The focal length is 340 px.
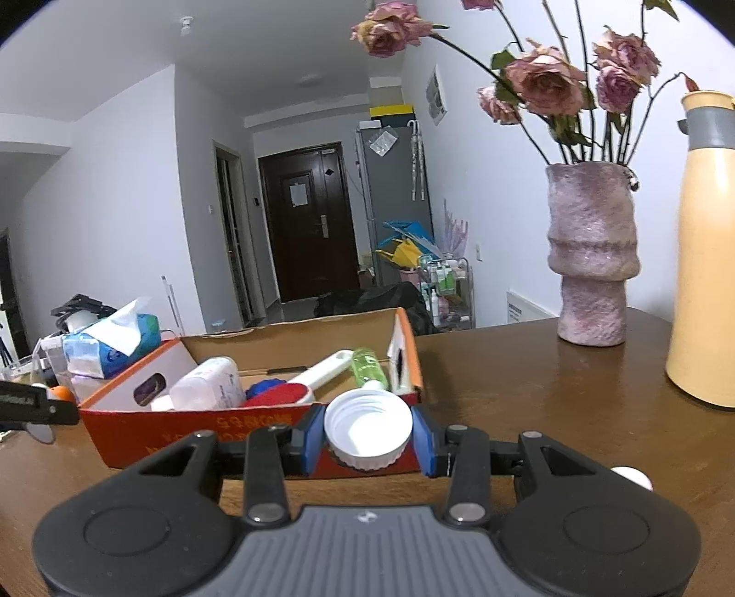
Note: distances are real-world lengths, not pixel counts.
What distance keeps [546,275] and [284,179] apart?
167.63 inches

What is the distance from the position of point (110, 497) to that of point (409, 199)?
3.067 meters

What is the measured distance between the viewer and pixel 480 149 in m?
1.403

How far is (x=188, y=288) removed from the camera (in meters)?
2.538

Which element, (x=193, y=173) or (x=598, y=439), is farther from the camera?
(x=193, y=173)

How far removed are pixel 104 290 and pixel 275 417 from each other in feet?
10.847

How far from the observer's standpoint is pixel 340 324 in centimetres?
44.9

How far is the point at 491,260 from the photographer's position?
1.570 metres

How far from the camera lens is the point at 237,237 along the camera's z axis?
378.5cm

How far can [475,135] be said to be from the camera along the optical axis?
55.30 inches

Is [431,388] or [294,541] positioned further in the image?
[431,388]

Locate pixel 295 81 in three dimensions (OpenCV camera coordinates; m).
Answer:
(-0.848, -2.862, 3.094)

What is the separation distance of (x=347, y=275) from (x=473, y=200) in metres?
3.250

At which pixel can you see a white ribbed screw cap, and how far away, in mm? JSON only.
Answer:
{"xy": [368, 430], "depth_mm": 133}

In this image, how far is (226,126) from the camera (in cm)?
326.1

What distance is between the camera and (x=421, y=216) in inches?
113.83

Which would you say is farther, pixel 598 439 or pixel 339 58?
pixel 339 58

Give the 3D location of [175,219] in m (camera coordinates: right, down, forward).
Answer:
(-1.577, -0.914, 2.364)
